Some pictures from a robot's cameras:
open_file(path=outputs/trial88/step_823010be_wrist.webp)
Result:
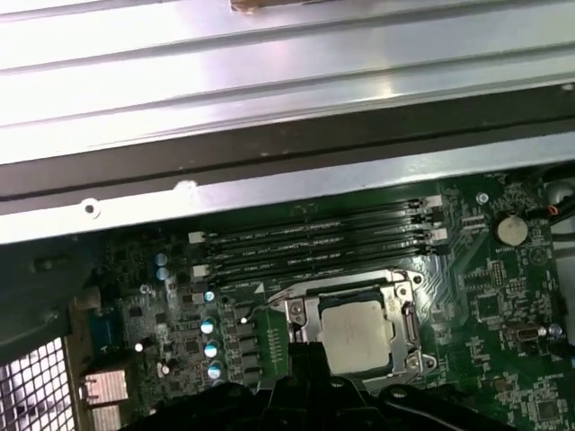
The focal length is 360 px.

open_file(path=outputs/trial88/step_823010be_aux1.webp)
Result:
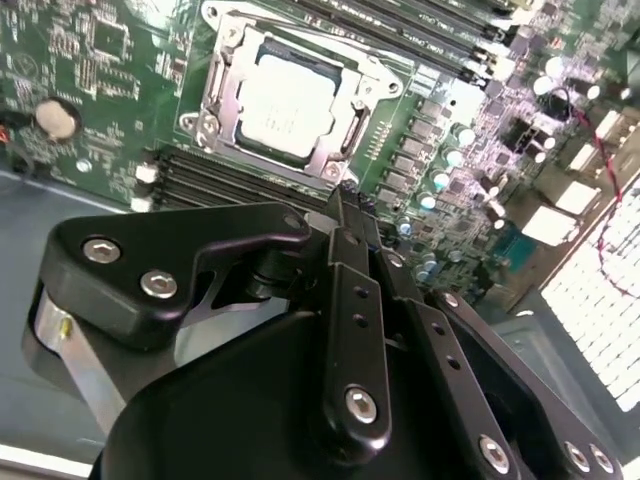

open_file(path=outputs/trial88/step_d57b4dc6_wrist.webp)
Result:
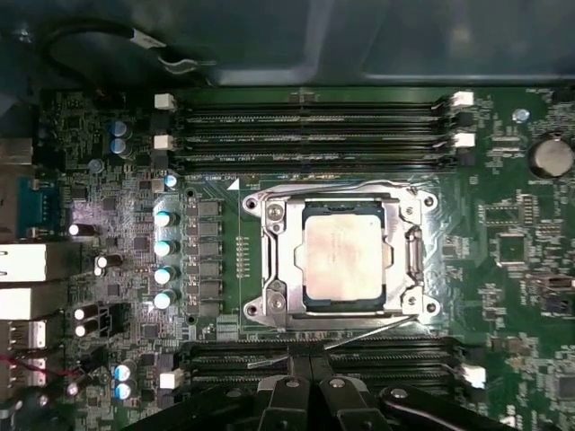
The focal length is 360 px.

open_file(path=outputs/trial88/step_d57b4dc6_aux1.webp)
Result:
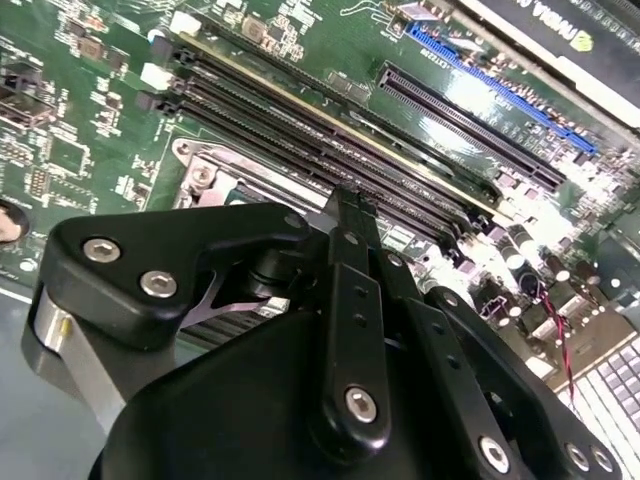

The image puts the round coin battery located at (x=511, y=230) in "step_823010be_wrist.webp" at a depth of 0.230 m.
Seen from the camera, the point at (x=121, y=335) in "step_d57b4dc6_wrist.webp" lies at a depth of 0.184 m.
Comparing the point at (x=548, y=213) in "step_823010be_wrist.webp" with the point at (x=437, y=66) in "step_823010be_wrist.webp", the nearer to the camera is the point at (x=548, y=213) in "step_823010be_wrist.webp".
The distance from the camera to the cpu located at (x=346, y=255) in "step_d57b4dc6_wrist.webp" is 0.180 m.
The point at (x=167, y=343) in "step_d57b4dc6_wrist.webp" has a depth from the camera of 0.185 m.
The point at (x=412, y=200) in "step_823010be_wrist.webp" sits 0.231 m from the camera.
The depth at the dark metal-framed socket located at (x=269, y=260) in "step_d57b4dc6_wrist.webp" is 0.183 m.
